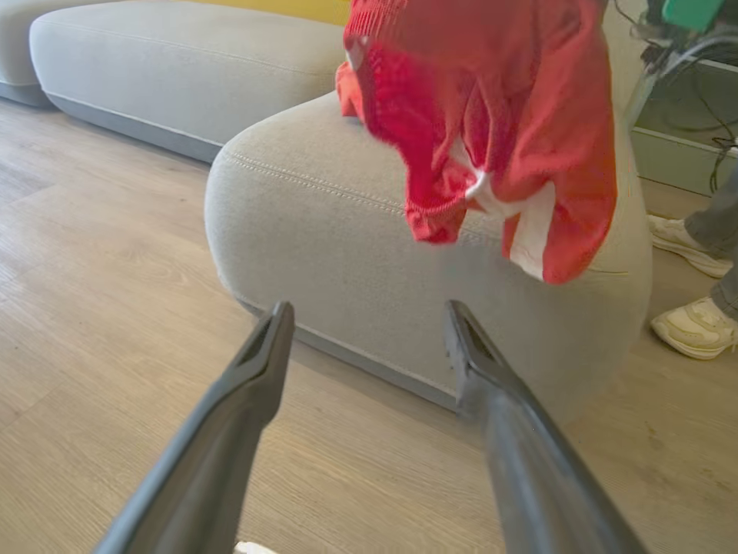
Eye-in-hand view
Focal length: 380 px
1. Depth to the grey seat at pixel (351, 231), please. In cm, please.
42.9 cm
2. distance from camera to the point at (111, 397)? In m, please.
0.566 m
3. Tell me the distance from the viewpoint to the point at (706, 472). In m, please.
0.543 m
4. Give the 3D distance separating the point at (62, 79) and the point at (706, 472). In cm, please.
178.8 cm
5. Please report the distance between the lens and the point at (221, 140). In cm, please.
95.5 cm
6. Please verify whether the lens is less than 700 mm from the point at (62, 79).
No
